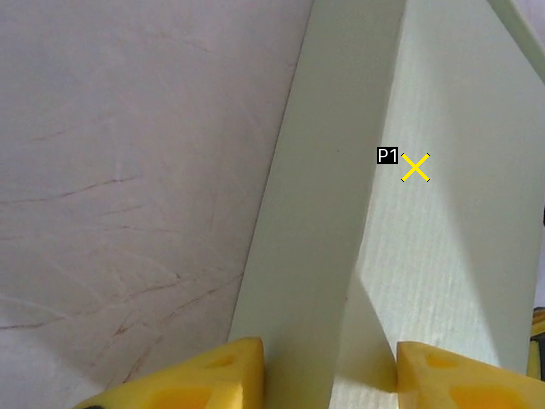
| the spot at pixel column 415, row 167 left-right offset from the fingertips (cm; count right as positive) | 2.1 |
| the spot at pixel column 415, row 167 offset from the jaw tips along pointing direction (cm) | 2.5 |
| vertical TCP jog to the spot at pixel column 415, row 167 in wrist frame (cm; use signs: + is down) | -3.8 |
